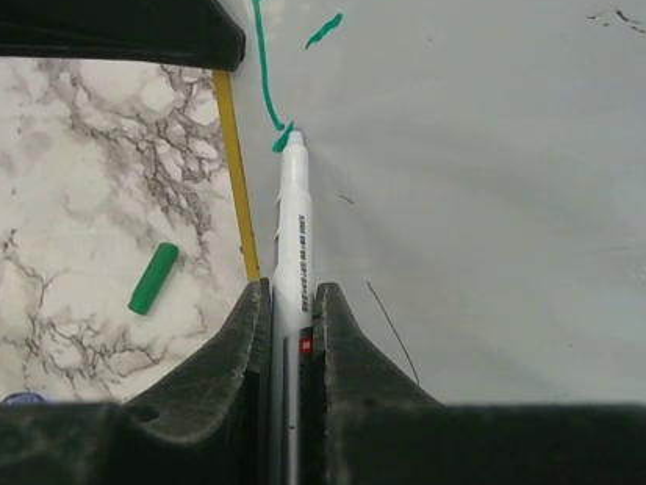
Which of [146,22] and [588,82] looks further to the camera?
[146,22]

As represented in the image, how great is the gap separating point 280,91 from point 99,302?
0.22 m

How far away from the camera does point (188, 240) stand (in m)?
0.36

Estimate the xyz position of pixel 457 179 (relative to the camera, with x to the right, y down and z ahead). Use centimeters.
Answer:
(3.8, -1.8, 17.5)

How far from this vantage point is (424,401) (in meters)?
0.08

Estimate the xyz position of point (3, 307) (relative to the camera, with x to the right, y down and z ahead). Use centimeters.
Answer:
(-18.9, 3.8, 36.4)

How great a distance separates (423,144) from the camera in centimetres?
17.2

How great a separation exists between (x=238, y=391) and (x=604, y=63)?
0.11 m

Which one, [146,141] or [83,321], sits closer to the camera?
[83,321]

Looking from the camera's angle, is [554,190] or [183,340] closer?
[554,190]

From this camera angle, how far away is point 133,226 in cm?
37.1

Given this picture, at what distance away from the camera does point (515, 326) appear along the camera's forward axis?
20.0cm

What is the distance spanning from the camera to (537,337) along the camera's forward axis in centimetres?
19.8

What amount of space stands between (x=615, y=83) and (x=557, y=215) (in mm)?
41

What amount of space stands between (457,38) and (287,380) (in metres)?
0.09

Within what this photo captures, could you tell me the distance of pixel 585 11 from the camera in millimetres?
132

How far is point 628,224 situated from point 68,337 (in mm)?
295

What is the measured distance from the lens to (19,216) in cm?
39.5

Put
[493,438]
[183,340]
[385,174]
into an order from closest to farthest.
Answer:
[493,438] → [385,174] → [183,340]

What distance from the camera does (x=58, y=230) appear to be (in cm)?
38.2

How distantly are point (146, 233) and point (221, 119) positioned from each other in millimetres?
185

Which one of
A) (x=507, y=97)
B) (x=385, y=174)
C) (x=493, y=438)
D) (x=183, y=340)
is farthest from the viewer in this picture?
(x=183, y=340)

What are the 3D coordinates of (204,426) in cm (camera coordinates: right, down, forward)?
(-1.4, 2.1, 7.1)
